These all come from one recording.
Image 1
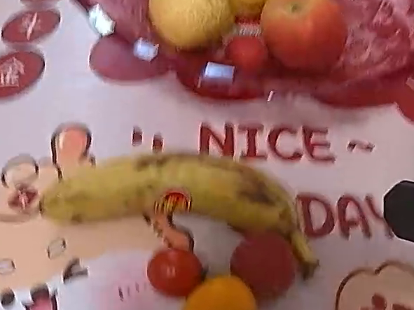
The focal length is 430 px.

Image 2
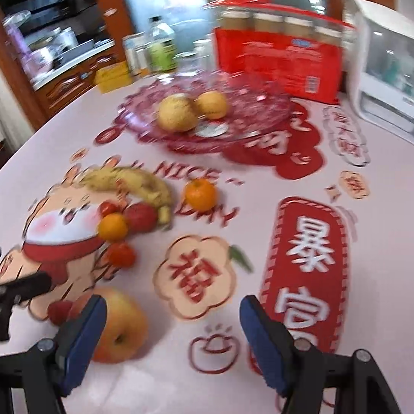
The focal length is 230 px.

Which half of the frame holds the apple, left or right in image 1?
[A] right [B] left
[A]
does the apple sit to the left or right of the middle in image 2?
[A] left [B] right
[A]
